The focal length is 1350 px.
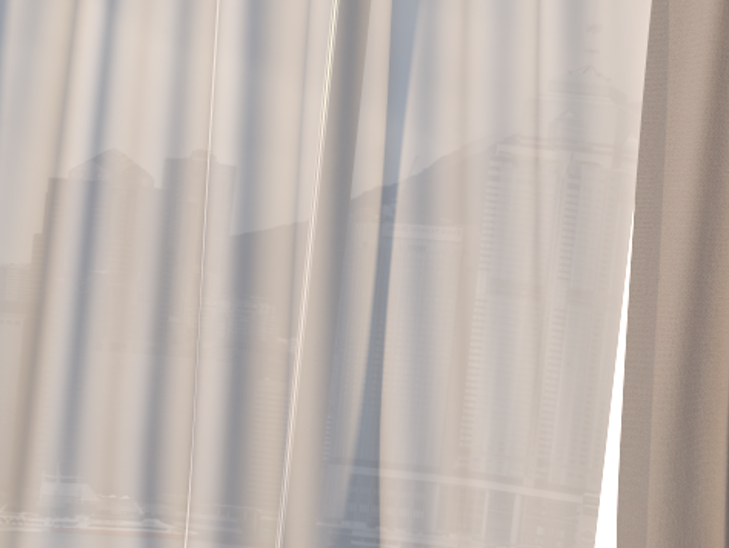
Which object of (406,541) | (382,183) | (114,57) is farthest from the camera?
(406,541)

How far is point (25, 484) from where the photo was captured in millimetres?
2677

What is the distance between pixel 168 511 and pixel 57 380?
0.34 metres

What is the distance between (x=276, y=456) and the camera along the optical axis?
273 centimetres

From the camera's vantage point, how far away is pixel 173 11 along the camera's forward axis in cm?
261

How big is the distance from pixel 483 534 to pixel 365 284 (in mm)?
645

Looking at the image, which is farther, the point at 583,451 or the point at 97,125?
the point at 583,451

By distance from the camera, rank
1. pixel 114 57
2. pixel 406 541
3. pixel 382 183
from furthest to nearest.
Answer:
pixel 406 541, pixel 382 183, pixel 114 57

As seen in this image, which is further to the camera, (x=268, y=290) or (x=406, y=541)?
(x=406, y=541)

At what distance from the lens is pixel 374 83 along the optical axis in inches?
106

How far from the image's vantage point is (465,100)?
2.81 metres

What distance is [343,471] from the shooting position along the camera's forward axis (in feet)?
9.16

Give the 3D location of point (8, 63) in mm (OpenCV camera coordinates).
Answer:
(-666, -394, 2536)

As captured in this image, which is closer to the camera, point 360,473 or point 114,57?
point 114,57

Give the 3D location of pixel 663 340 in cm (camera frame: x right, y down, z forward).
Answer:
(66, 15, 298)

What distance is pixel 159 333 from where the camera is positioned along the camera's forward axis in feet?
8.73

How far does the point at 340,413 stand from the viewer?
2.79m

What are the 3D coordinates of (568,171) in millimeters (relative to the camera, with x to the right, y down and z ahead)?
(442, -222, 2917)

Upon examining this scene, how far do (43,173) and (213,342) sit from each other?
492 mm

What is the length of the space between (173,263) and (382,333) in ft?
1.57

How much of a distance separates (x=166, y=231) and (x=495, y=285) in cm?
71

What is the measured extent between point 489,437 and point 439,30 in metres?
0.88

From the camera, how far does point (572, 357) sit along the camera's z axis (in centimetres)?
297
